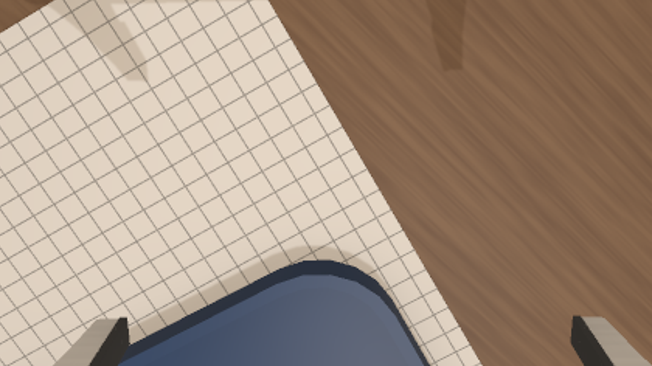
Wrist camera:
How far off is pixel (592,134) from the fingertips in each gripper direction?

You'd move 3.6 in right, 0.8 in up and 3.7 in forward.

